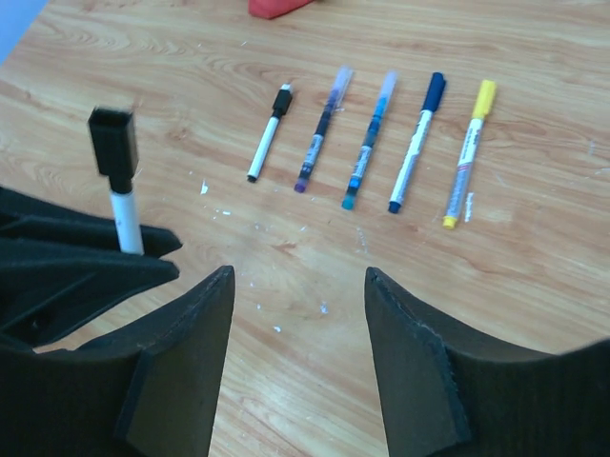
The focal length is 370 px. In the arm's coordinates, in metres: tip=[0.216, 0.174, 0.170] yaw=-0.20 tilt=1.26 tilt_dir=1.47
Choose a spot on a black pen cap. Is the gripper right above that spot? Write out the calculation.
Black pen cap: pixel (111, 126)
Spot straight below the gripper: (349, 323)
Offset right in the image ≈ -0.047 m
Offset up in the image ≈ 0.041 m
Image right, in the arm's axes = (cos(yaw), sin(yaw)) = (cos(-0.20), sin(-0.20)) = (0.980, -0.199)
Image up, in the arm's axes = (-sin(yaw), cos(yaw)) = (0.199, 0.980)
Move = offset right · image right + offset up · image up = -0.047 · (0.980, -0.199) + 0.041 · (0.199, 0.980) = (-0.038, 0.050) m
New position = tip + move = (0.216, 0.174) + (-0.038, 0.050) = (0.178, 0.224) m
Length of the move = √((-0.038)² + 0.050²) = 0.063 m
Lined up (within 0.02 m)? 0.063 ≥ 0.02, so no
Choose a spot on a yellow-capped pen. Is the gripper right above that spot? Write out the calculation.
Yellow-capped pen: pixel (486, 97)
Spot straight below the gripper: (349, 323)
Offset right in the image ≈ 0.128 m
Offset up in the image ≈ 0.183 m
Image right, in the arm's axes = (cos(yaw), sin(yaw)) = (cos(-0.20), sin(-0.20)) = (0.980, -0.199)
Image up, in the arm's axes = (-sin(yaw), cos(yaw)) = (0.199, 0.980)
Move = offset right · image right + offset up · image up = 0.128 · (0.980, -0.199) + 0.183 · (0.199, 0.980) = (0.162, 0.154) m
New position = tip + move = (0.216, 0.174) + (0.162, 0.154) = (0.378, 0.328) m
Length of the move = √(0.162² + 0.154²) = 0.224 m
Lined up (within 0.02 m)? 0.224 ≥ 0.02, so no
